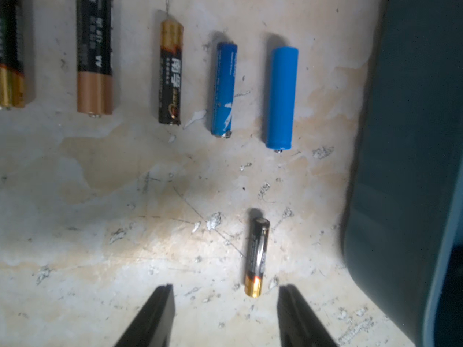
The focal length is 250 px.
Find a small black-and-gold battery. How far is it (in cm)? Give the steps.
Position in the image: (256, 254)
Edges: (250, 297), (260, 216)
Apparent size = sqrt((260 - 250)**2 + (297 - 216)**2) = 82 px
Real size ~ 4.5 cm
Distance from the camera = focal length * real size / apparent size = 250 * 4.5 / 82 = 13.7 cm
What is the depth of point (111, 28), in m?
0.103
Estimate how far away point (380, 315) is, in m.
0.189
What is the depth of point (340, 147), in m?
0.155
